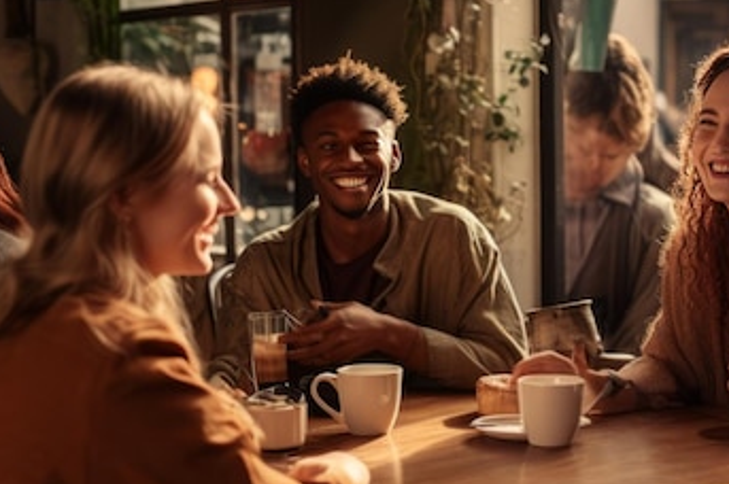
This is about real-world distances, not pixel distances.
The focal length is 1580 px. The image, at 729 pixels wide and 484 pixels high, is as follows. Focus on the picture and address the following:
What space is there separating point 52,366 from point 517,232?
260 cm

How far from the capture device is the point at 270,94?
208 inches

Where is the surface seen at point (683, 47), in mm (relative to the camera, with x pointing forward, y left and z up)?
(9116, -1853, 1132)

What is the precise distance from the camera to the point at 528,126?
4.19 m

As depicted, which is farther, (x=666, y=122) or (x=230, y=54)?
(x=666, y=122)

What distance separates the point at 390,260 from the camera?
3110mm

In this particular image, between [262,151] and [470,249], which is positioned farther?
[262,151]

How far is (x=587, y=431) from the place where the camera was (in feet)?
7.76

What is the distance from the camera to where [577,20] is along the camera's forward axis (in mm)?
4316

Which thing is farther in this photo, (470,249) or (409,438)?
(470,249)

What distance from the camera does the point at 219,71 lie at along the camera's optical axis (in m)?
5.44

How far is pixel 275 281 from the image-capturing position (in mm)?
3160

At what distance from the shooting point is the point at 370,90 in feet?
10.6

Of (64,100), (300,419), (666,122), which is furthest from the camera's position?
(666,122)

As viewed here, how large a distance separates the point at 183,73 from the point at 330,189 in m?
2.66

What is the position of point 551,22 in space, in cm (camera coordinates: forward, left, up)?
(416, -49, 58)

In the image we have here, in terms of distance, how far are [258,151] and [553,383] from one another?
330 cm

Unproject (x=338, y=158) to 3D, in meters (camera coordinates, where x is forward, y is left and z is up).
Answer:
(3.12, 0.05, 0.17)

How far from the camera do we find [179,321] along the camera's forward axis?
6.37ft

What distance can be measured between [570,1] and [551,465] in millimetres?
2393

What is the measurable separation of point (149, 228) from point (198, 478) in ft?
1.07

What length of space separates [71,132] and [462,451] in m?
0.76

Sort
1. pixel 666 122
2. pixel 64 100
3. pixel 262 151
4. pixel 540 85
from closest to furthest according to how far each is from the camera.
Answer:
pixel 64 100 < pixel 540 85 < pixel 262 151 < pixel 666 122
